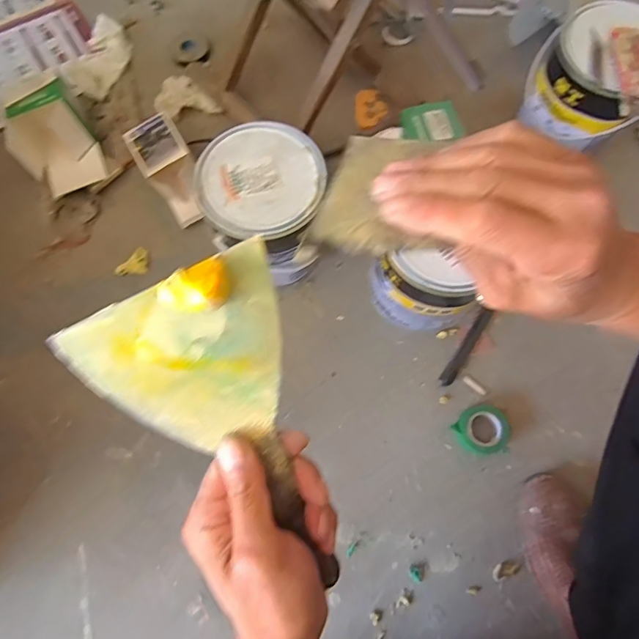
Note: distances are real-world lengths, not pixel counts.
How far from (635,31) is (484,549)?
2.305ft

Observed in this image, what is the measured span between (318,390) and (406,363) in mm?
130

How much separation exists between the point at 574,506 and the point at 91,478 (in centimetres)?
61.3

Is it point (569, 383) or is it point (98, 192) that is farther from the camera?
point (98, 192)

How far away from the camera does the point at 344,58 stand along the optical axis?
625 mm

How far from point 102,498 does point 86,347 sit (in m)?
0.448

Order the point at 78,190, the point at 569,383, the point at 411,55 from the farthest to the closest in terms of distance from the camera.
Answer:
1. the point at 411,55
2. the point at 78,190
3. the point at 569,383

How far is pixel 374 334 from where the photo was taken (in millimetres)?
671

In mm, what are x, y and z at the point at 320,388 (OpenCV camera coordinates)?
(2, 95, 647)

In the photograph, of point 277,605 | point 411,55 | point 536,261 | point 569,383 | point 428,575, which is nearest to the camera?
point 536,261

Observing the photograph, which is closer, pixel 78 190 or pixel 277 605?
pixel 277 605

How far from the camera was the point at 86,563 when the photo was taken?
1.902 feet

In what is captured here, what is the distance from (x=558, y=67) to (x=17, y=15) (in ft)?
2.981

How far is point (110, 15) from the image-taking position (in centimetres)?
82.7

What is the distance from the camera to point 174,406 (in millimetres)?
267

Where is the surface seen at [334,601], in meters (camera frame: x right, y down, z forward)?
(0.018, 0.340, 0.566)

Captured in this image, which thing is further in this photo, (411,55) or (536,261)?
(411,55)

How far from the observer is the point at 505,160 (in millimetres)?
229

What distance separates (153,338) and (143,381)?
2.5cm

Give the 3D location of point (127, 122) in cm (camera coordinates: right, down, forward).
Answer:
(-30.9, -31.6, 75.4)

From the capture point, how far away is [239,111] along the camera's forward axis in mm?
746

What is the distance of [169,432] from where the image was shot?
0.270 metres

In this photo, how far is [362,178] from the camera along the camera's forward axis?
0.271 metres
